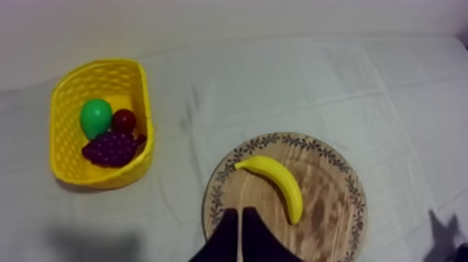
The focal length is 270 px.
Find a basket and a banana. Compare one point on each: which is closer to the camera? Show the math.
Basket: pixel (65, 167), depth ≈ 41.4 cm
Banana: pixel (284, 178), depth ≈ 49.7 cm
Compare the depths: 41.4 < 49.7
Closer to the camera: basket
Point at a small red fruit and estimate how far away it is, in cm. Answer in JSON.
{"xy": [124, 120], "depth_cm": 50.0}
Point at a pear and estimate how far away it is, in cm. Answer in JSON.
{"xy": [96, 117], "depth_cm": 48.0}
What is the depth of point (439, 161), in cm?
55.7
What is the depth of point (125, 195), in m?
0.482
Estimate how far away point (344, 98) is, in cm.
61.7
